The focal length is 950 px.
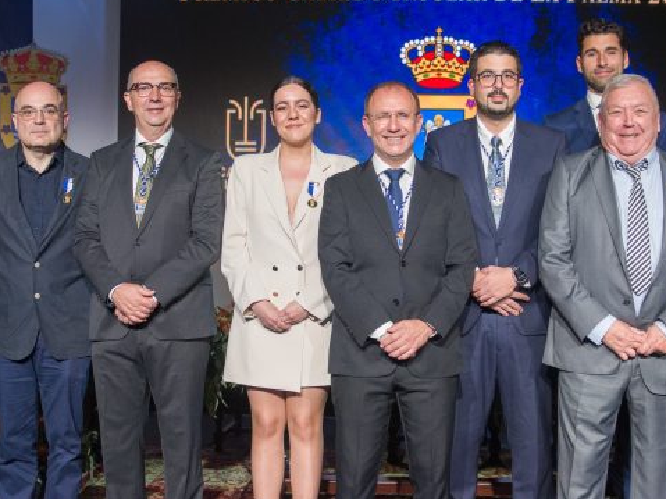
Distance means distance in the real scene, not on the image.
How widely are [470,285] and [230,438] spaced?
3.46 metres

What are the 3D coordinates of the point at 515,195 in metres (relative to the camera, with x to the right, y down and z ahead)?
(0.66, -0.20, 3.43)

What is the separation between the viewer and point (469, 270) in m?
3.22

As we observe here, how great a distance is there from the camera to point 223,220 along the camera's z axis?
11.6 feet

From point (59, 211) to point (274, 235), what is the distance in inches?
34.1

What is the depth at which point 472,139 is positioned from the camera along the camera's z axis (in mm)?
3530

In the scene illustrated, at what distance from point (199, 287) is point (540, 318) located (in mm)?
1238

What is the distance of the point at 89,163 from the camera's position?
366 centimetres

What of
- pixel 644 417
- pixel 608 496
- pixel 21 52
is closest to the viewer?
pixel 644 417

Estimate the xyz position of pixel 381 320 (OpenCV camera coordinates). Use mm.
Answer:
(159, 232, 3094)

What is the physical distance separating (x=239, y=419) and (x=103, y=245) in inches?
102

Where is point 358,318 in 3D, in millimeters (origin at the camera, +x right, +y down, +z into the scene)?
(82, 229, 3108)

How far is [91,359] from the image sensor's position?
11.8ft

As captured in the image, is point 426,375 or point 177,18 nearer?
point 426,375

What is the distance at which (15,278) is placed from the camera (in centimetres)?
357

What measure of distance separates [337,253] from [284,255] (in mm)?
255

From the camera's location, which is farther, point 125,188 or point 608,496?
point 608,496

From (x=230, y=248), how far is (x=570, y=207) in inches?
48.0

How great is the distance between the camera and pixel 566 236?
3.19m

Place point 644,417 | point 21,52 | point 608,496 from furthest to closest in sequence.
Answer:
point 21,52
point 608,496
point 644,417

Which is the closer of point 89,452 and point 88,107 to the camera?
point 89,452

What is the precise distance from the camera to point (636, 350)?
307cm

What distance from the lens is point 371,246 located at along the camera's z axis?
10.5 feet
